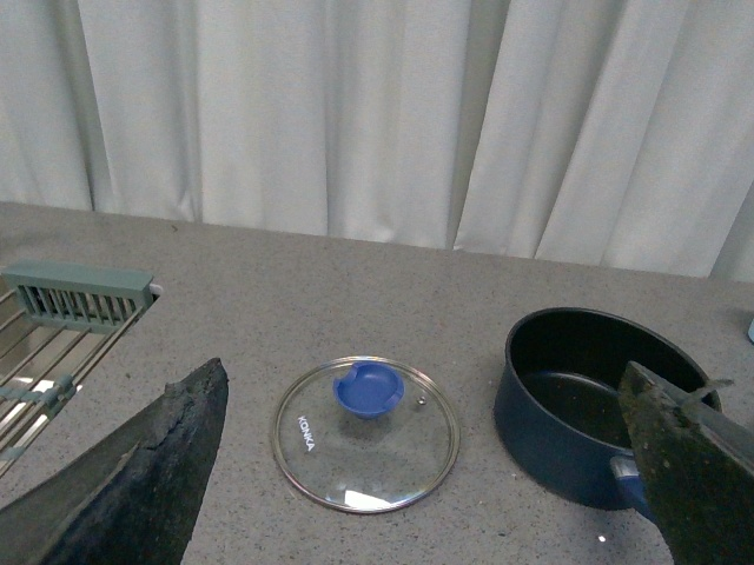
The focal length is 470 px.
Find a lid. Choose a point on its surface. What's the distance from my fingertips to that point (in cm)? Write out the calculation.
Where the fingertips would meet: pixel (424, 375), depth ≈ 10.2 cm
Lid: pixel (357, 459), depth ≈ 40.0 cm
Forward = object depth - fingertip depth = 40.0 - 10.2 = 29.8 cm
Right of the fingertips ≈ -2.6 cm
Down from the fingertips ≈ 12.6 cm
Straight-line distance = √(forward² + right² + down²) = √(29.8² + (-2.6)² + 12.6²) = 32.5 cm
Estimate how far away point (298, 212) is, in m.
0.72
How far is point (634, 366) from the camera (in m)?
0.09
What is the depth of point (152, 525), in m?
0.07
